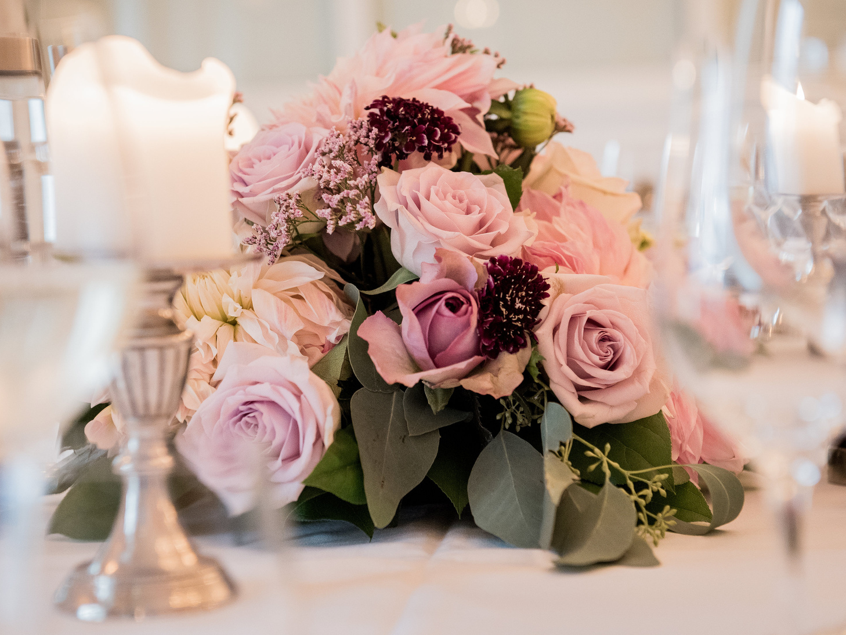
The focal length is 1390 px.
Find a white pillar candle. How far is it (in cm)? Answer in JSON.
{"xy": [140, 155], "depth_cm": 51.0}
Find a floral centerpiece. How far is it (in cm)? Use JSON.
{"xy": [441, 318], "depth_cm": 67.1}
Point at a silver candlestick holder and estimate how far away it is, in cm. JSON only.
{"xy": [146, 502], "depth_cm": 46.4}
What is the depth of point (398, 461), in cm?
67.3
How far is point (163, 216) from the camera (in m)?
0.563
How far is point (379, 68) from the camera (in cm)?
81.2
